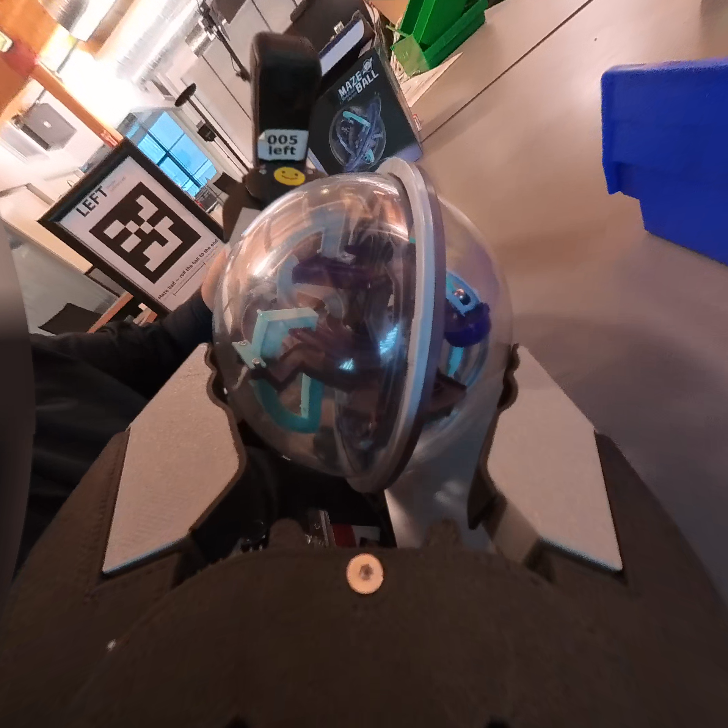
Camera distance of the marker board at (130, 232)? Reply in plain English.
The marker board at (130, 232) sits about 66.0 centimeters away.
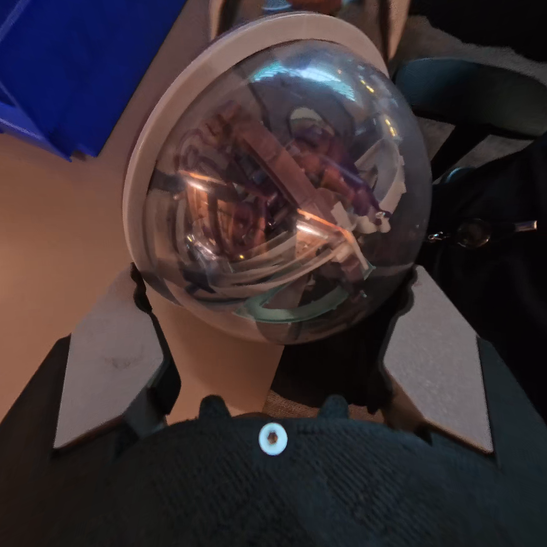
Camera distance of the maze ball at (277, 187)? Reply in plain English.
The maze ball at (277, 187) sits about 8.9 centimeters away.
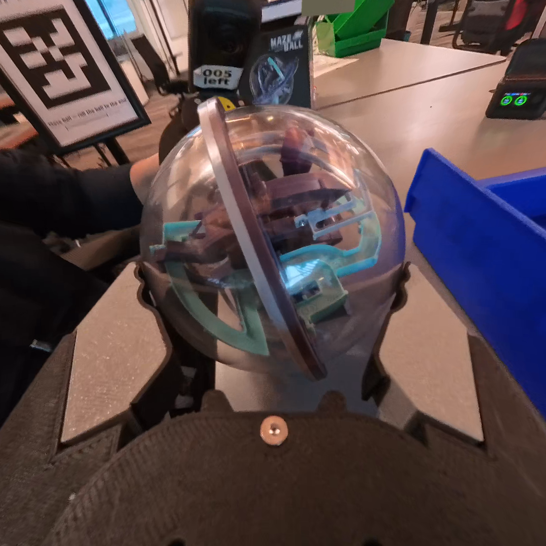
Camera distance of the blue bin at (487, 242)? Reply in plain English.
The blue bin at (487, 242) sits about 15.1 centimeters away.
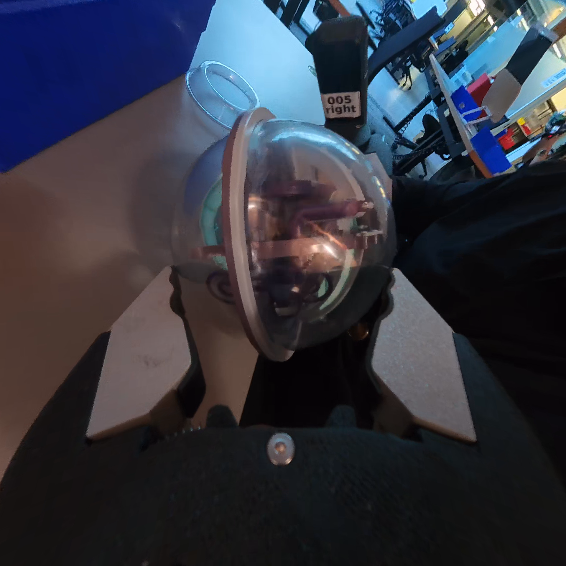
Camera distance of the table at (76, 229)? Reply in plain English.
The table at (76, 229) sits about 18.1 centimeters away.
